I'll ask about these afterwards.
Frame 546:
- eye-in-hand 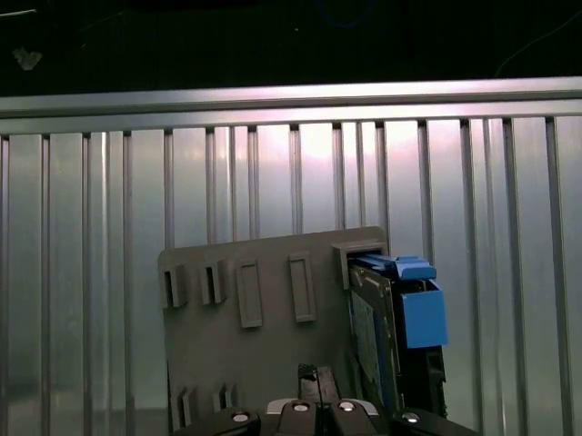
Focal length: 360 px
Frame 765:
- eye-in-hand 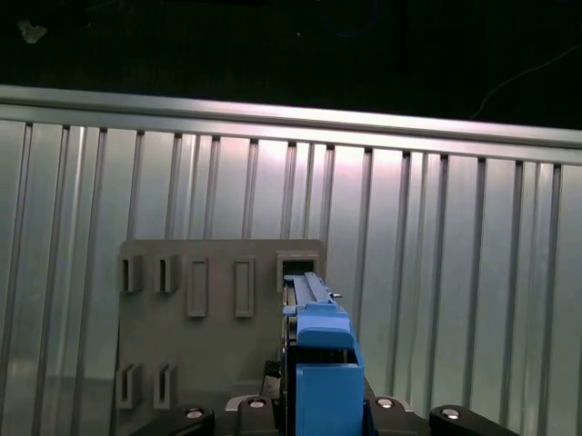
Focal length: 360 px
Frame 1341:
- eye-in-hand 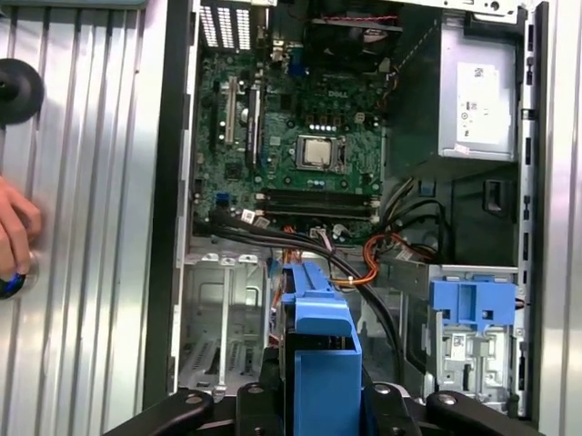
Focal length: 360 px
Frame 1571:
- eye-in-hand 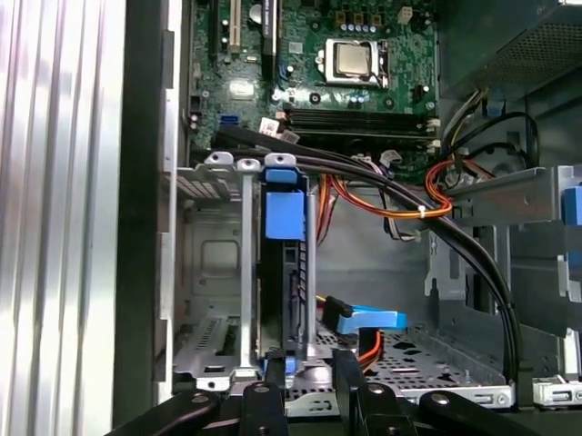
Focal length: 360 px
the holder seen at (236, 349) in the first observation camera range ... 32.1 cm.
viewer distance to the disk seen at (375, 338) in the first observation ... 21.8 cm.
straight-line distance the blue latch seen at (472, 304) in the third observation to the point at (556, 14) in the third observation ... 28.8 cm.
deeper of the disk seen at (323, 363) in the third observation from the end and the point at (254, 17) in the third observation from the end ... The point at (254, 17) in the third observation from the end.
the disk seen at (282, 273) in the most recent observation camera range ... 20.3 cm.
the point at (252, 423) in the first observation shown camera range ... 9.7 cm.
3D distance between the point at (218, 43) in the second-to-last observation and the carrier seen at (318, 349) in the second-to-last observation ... 43.5 cm.
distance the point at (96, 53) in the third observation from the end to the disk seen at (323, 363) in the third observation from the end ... 144.4 cm.
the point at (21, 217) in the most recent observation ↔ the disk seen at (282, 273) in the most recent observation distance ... 28.5 cm.
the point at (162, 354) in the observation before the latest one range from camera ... 29.9 cm.
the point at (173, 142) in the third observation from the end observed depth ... 37.1 cm.
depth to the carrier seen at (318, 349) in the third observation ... 11.7 cm.
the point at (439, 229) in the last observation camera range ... 27.4 cm.
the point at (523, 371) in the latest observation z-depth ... 19.9 cm.
